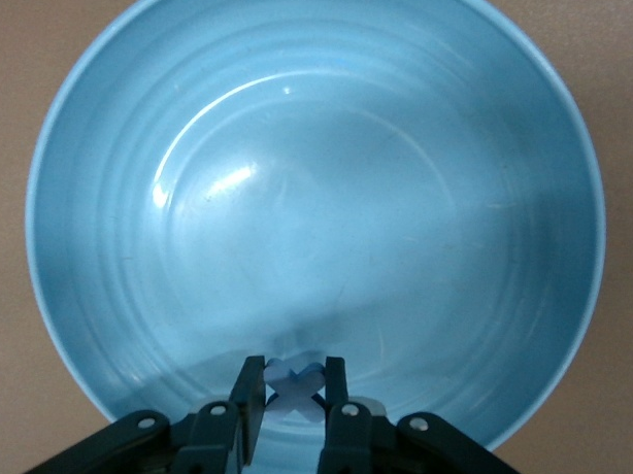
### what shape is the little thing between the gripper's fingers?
an x shape with rounded ends

### Depth reading at the blue plate at pixel <109, 199>? Tell me briefly.
Somewhere near 15.4cm.

### Which is further off, pixel <478, 73> or pixel <33, 119>? Tell me briefly.
Pixel <33, 119>, by depth.

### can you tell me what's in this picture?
a black gripper holds a small pale bluish-purple x-shaped piece over a large, shiny light blue round dish on a brown surface.

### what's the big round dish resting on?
it's resting on a plain brown surface.

### Camera distance of pixel <453, 129>? Tell me briefly.
About 14.6cm.

